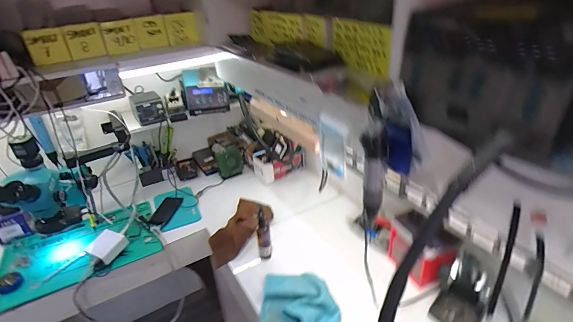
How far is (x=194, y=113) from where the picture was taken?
118.8 cm

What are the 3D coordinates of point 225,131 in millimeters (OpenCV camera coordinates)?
(-272, -134, 1512)

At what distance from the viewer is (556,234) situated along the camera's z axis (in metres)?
0.343

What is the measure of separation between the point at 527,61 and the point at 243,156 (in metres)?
1.175

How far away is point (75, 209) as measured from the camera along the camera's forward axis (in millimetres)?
966

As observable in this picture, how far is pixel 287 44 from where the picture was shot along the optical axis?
856mm

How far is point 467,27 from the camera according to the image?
0.362 meters

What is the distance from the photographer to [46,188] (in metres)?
0.826

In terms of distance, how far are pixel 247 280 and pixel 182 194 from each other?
1.816 ft

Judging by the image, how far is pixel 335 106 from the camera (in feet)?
1.918

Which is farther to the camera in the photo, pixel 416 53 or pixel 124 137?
pixel 124 137

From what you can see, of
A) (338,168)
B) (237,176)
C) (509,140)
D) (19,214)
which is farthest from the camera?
(237,176)

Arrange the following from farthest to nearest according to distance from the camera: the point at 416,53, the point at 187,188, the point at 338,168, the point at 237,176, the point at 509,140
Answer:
the point at 237,176 → the point at 187,188 → the point at 338,168 → the point at 416,53 → the point at 509,140

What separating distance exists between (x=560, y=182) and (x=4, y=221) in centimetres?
126.1

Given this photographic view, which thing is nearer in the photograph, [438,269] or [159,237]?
[438,269]

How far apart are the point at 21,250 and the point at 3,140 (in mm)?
426

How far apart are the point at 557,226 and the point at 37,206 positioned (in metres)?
1.012

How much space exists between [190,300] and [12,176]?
111.5 centimetres

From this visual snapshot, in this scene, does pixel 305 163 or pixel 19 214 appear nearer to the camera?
pixel 19 214

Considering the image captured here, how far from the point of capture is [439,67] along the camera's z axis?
391mm

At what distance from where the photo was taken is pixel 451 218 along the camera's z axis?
69.7 centimetres

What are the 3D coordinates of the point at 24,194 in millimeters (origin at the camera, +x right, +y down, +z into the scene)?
(-609, 78, 786)

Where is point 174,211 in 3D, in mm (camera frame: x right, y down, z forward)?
(-380, 172, 1152)
